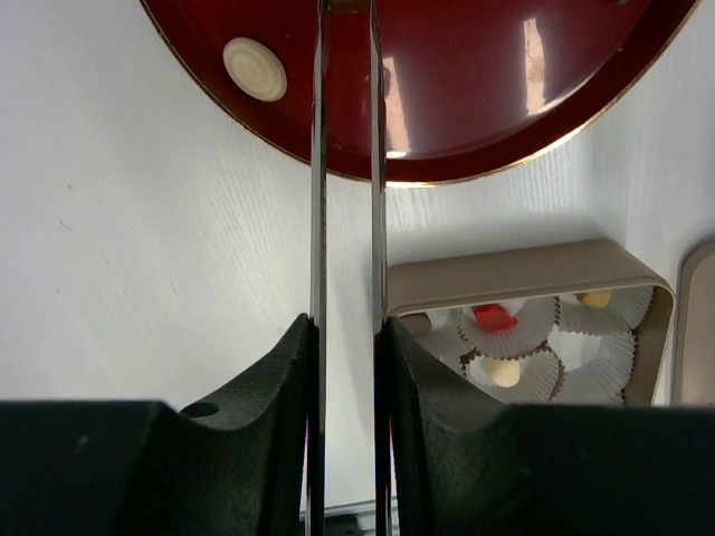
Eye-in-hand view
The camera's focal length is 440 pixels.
Which object, the spot at pixel 111,208 or the spot at pixel 74,336, has more distance to the camera? spot at pixel 74,336
I want to know how far the spot at pixel 535,82 is from the camera. Report lengths in m. Just the number. 0.255
Distance of the spot at pixel 540,395 relative to the spot at pixel 62,247? Report lengths in m. Just the number. 0.367
Depth to the spot at pixel 65,63, please. Report lengths in m. Just the number. 0.251
For the log: distance between the spot at pixel 74,336 and the spot at pixel 65,63? Report lengths in m. Just the number. 0.199
what's the real distance the spot at pixel 535,82 to the spot at pixel 111,208
Report lengths in m. Just the number. 0.280
Range to the spot at pixel 575,350? Report lengths in m. Just the number. 0.347
